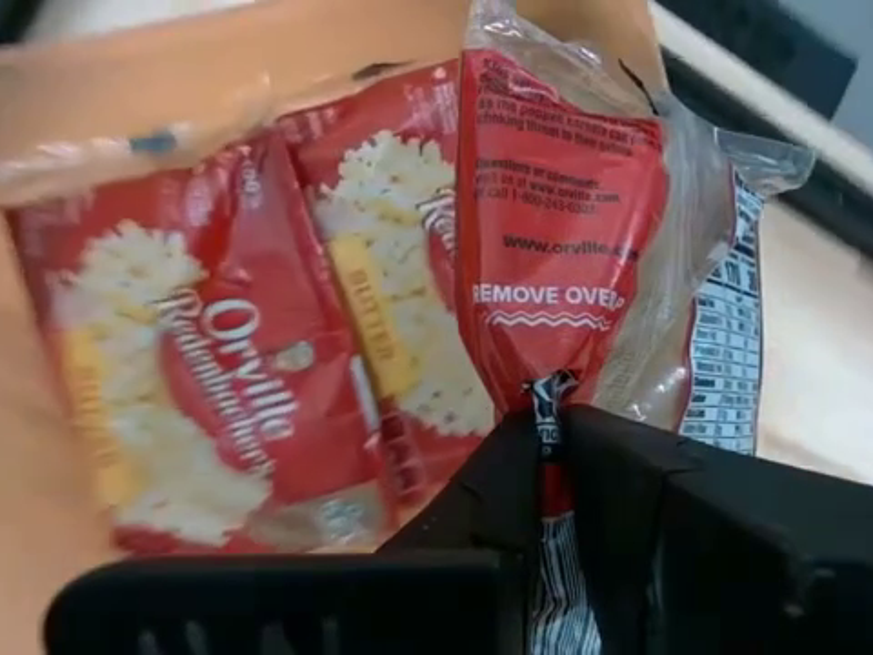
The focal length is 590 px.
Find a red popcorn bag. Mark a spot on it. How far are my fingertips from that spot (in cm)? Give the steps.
Where the fingertips would meet: pixel (547, 436), depth ≈ 11.0 cm
Red popcorn bag: pixel (193, 321), depth ≈ 20.7 cm
Ahead = object depth - fingertip depth = 20.7 - 11.0 = 9.7 cm
Right of the fingertips ≈ -11.6 cm
Down from the fingertips ≈ -2.3 cm
Total distance = √(ahead² + right² + down²) = √(9.7² + (-11.6)² + (-2.3)²) = 15.3 cm
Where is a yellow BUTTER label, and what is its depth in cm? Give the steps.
Position in the image: (391, 362)
Opposite edges: (349, 235), (402, 392)
Size in the image = √((402 - 349)² + (392 - 235)²) = 166 px
Physical size ≈ 6.1 cm
Depth = focal length · physical size / size in the image = 590 · 6.1 / 166 = 21.7 cm
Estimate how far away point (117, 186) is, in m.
0.205
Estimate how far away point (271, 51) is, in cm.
20.8
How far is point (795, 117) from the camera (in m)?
0.301
